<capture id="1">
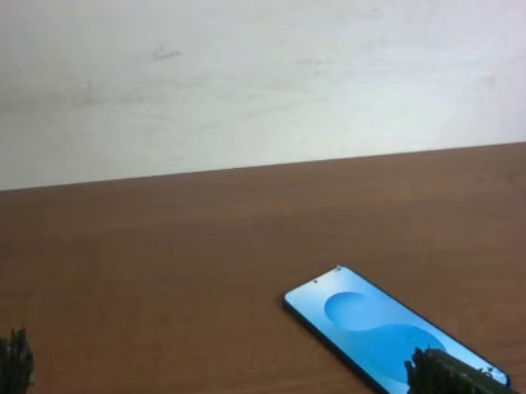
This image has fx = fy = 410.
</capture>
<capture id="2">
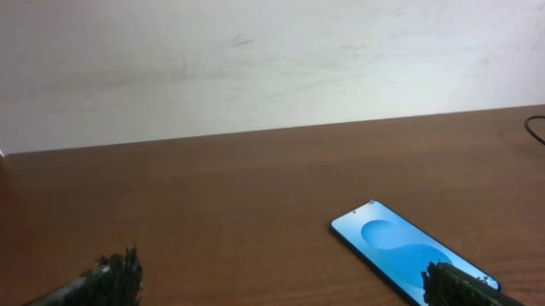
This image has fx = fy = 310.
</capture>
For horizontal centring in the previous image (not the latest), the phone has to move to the left.
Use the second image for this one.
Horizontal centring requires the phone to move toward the left.
